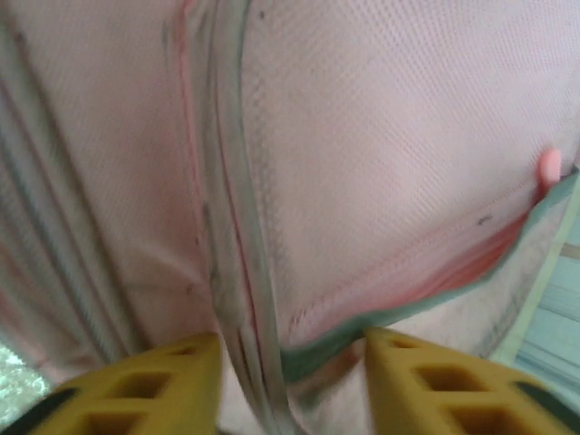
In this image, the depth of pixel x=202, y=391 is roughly 7.2 centimeters.
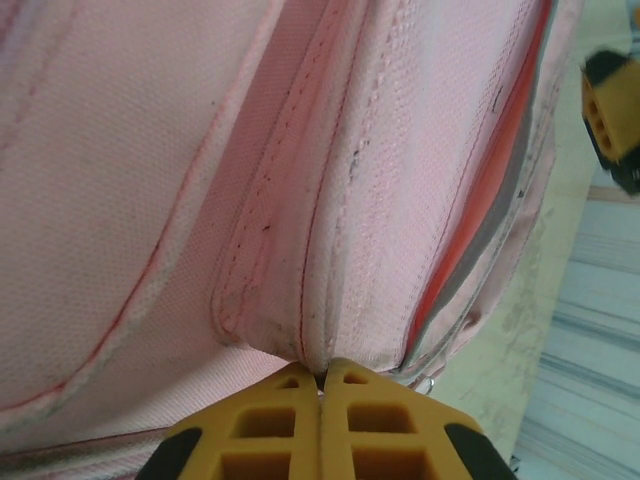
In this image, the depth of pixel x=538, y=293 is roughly 52.7 centimeters.
